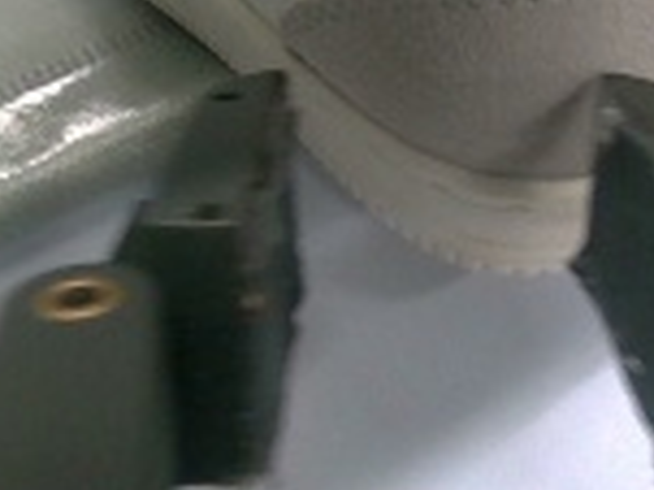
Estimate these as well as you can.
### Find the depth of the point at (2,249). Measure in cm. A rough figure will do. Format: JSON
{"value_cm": 15}

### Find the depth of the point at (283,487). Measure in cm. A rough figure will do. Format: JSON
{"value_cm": 14}

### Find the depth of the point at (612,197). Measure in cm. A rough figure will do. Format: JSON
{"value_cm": 10}

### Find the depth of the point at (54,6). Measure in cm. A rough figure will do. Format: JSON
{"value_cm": 17}

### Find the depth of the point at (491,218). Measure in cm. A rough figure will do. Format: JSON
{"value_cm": 13}

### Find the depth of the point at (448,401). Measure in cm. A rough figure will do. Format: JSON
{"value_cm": 15}

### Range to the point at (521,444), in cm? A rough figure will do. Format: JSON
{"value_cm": 14}

